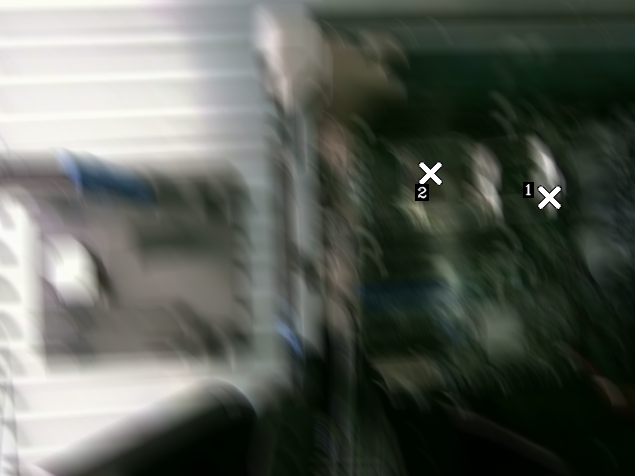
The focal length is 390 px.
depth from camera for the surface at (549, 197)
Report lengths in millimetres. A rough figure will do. 374
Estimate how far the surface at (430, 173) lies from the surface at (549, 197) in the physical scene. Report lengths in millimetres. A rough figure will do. 116
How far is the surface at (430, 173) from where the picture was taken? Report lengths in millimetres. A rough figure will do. 414
